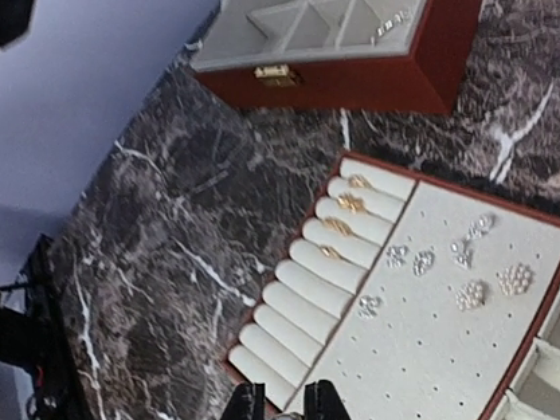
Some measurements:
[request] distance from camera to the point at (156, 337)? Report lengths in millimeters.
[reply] 362
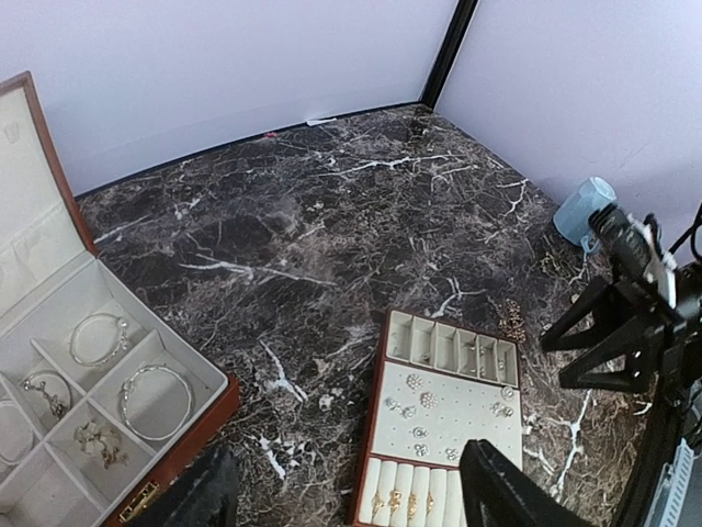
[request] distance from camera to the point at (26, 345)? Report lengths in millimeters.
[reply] 240
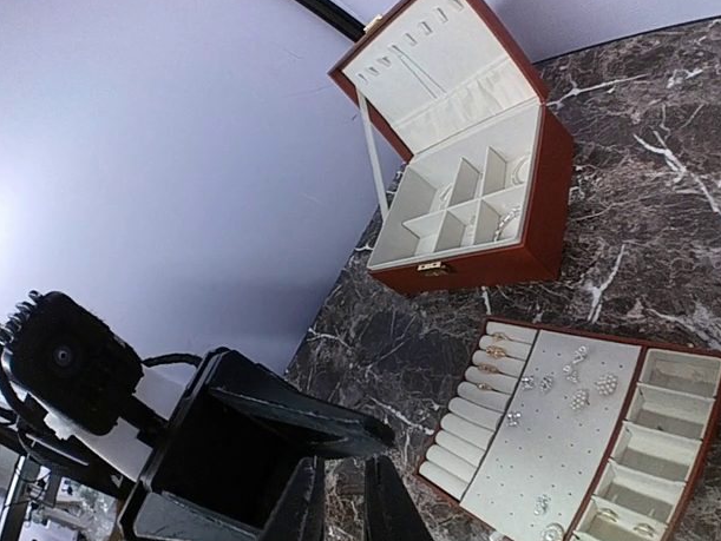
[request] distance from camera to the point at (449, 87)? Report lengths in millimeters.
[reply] 435
